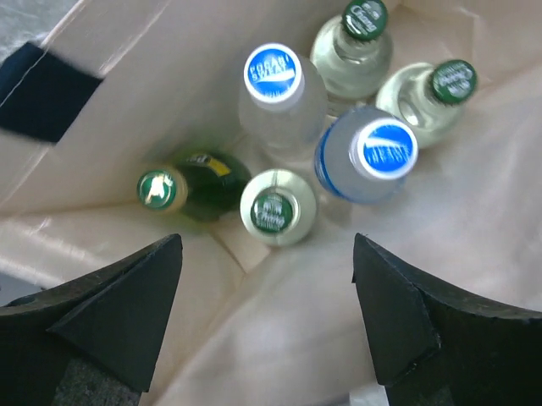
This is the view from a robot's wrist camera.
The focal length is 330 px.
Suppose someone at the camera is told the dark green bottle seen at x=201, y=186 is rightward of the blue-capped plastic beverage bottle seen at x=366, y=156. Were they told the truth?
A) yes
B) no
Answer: B) no
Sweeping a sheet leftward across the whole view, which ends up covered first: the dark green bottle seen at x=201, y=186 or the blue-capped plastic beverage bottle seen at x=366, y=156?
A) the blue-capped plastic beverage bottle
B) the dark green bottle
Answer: A) the blue-capped plastic beverage bottle
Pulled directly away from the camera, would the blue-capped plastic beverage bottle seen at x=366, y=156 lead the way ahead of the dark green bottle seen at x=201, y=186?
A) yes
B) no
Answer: B) no
